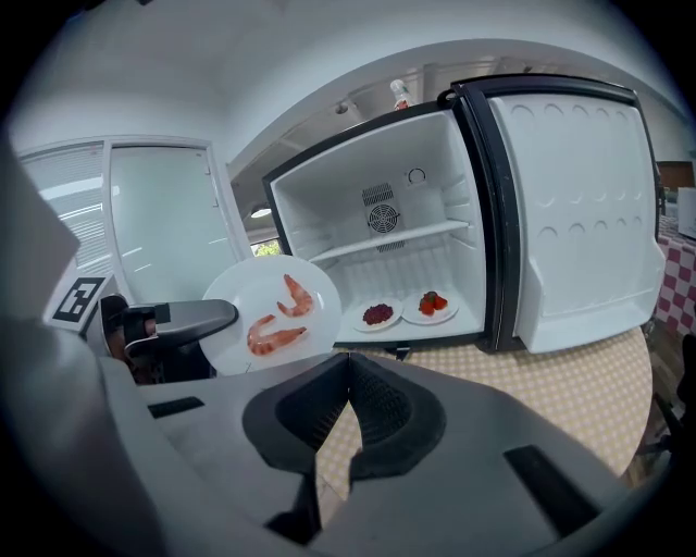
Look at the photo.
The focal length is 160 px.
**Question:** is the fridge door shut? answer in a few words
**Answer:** no, it's wide open

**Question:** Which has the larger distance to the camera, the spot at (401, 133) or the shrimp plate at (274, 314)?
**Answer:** spot at (401, 133)

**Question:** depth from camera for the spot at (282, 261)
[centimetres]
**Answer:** 19.3

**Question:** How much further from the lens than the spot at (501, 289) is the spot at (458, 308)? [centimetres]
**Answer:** 13.6

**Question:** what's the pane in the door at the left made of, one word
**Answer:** glass

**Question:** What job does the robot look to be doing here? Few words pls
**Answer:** putting plates of food in a fridge

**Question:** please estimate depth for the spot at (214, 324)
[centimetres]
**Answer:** 11.7

